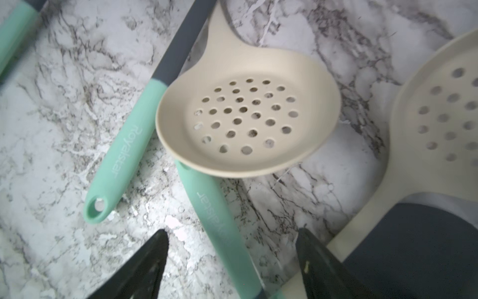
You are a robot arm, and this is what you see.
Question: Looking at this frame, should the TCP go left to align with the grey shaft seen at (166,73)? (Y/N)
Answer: Y.

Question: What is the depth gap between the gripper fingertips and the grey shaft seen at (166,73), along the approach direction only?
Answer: 62 mm.

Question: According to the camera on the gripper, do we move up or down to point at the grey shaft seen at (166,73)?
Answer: Up.

